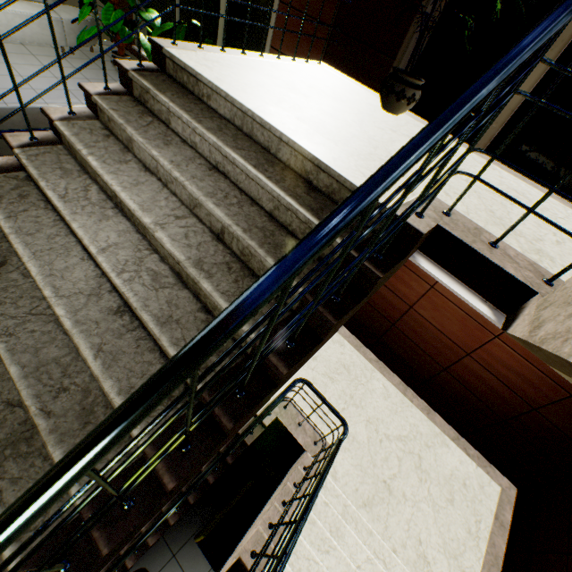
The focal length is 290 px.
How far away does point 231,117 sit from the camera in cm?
211

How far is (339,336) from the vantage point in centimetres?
541

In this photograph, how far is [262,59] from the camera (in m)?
2.97

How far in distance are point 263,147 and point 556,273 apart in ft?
6.51

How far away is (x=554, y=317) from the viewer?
1113 millimetres

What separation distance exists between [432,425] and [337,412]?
2.41 metres

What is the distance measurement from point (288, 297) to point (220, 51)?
296cm

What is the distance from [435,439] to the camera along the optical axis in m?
4.62

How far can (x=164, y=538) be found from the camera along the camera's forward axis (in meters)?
4.25

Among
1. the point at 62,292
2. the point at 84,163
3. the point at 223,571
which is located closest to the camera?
the point at 62,292

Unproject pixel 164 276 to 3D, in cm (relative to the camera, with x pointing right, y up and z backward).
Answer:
(-73, 6, -171)

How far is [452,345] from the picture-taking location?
13.9 ft

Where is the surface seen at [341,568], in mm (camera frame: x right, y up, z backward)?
(555, -2811, -2842)

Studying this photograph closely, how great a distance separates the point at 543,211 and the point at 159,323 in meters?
3.05

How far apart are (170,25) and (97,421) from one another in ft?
18.3

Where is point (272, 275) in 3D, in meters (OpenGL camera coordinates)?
(-0.03, 0.02, -0.69)

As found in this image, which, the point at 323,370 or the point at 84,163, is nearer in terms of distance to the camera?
the point at 84,163

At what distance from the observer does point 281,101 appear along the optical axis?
2256 mm

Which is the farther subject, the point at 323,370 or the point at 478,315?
the point at 323,370

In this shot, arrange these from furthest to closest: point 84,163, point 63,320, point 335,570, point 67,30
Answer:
point 67,30 > point 335,570 > point 84,163 > point 63,320

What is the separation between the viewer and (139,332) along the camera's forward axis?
5.33ft

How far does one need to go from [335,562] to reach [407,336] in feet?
10.1

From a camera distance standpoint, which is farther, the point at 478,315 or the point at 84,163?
the point at 478,315
